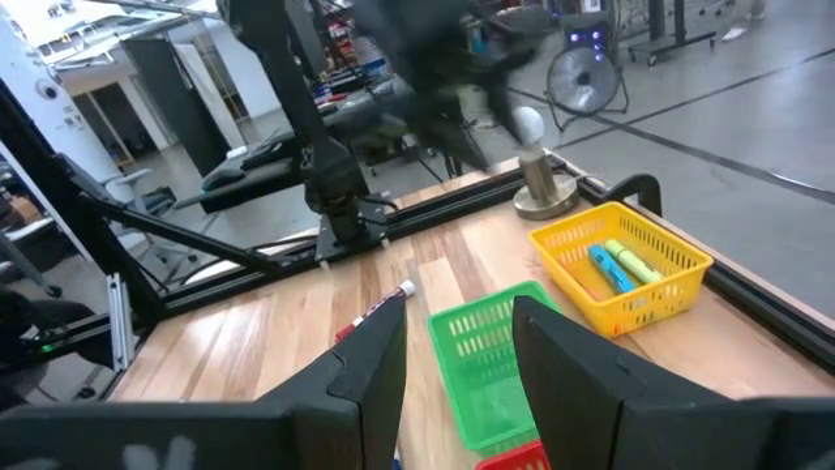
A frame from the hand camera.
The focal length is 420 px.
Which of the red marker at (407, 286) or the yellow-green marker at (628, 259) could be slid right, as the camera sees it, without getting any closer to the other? the yellow-green marker
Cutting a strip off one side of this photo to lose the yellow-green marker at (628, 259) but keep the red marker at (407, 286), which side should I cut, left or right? right
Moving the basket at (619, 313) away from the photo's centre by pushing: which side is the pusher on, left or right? left
